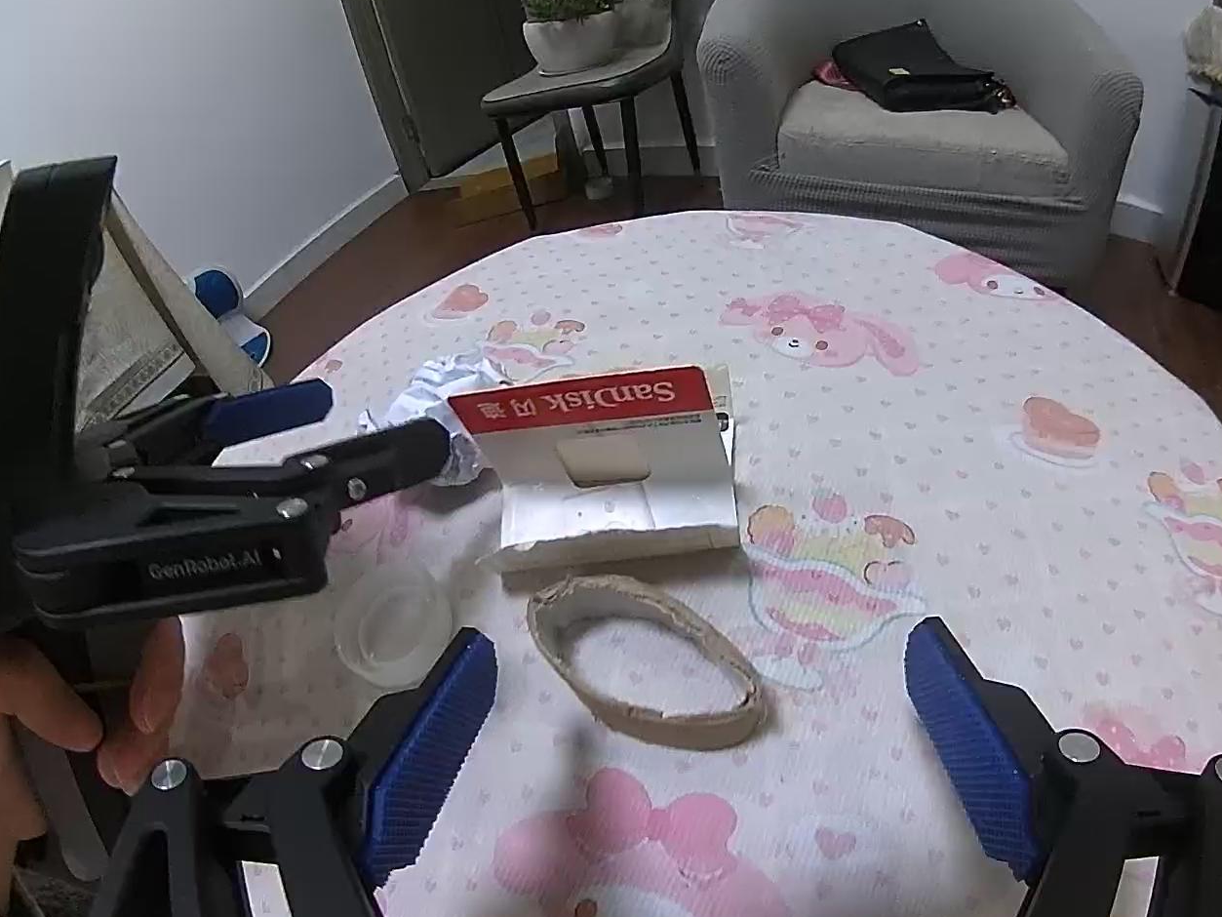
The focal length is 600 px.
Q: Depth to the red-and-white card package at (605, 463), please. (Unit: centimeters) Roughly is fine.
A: 18 centimeters or so.
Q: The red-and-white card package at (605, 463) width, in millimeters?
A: My estimate is 52 millimeters.
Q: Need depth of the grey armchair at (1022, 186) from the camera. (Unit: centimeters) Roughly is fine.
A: Somewhere near 76 centimeters.
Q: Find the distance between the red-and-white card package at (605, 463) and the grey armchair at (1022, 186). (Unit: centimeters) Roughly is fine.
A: Close to 90 centimeters.
